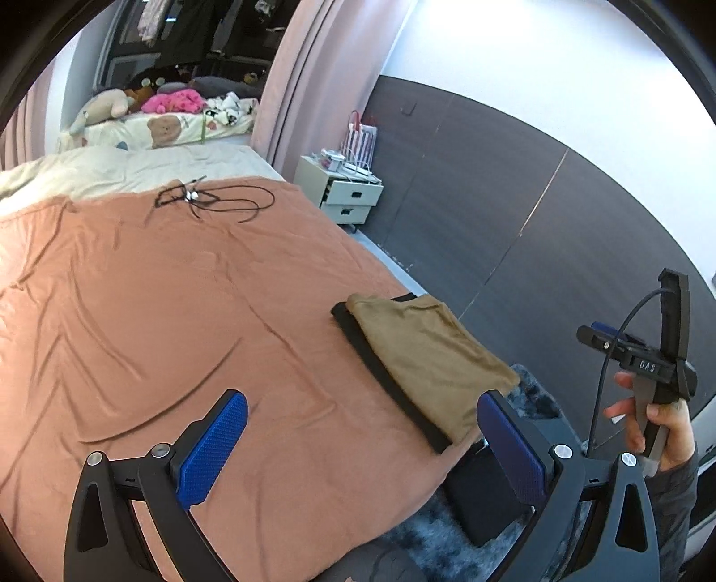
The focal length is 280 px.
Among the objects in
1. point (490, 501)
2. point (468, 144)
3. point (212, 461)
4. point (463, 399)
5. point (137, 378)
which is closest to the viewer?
point (212, 461)

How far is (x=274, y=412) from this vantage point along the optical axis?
37.5 centimetres

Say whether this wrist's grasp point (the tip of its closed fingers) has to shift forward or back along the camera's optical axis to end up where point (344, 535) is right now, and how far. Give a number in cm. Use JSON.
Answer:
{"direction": "forward", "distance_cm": 14.6}

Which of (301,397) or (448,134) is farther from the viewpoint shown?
(448,134)

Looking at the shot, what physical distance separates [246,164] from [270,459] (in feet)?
3.747

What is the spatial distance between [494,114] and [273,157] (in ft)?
3.846

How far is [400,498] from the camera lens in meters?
0.340

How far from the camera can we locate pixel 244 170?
3.139ft

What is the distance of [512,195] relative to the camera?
1027 mm

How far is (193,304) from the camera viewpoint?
1.504ft

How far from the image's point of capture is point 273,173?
1020mm

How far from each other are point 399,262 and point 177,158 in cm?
131.0

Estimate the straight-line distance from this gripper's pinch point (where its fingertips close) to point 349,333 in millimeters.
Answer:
393

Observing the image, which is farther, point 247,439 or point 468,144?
point 468,144

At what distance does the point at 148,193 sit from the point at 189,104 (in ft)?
2.559

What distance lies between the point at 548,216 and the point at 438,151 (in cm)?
64.6

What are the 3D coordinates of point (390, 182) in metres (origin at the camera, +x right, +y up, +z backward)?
(0.182, 0.739, -1.481)

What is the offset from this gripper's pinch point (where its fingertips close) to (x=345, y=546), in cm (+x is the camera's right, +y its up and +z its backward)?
(-1.9, -27.9, -13.3)

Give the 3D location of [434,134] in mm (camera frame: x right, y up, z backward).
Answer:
(392, 915, -1201)

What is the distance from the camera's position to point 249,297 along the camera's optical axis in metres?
0.520

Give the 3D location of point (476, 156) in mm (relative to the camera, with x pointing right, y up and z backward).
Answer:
(559, 729, -1088)

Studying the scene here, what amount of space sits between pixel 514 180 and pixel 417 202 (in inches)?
21.63

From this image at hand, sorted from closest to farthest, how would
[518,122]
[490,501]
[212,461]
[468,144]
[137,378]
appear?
[212,461] → [137,378] → [490,501] → [518,122] → [468,144]

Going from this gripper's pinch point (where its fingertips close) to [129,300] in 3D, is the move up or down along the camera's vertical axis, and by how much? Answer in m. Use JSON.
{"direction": "up", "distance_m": 0.052}

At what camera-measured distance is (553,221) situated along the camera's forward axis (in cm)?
92.5

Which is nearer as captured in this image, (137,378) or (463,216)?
(137,378)

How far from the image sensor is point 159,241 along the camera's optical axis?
0.518m
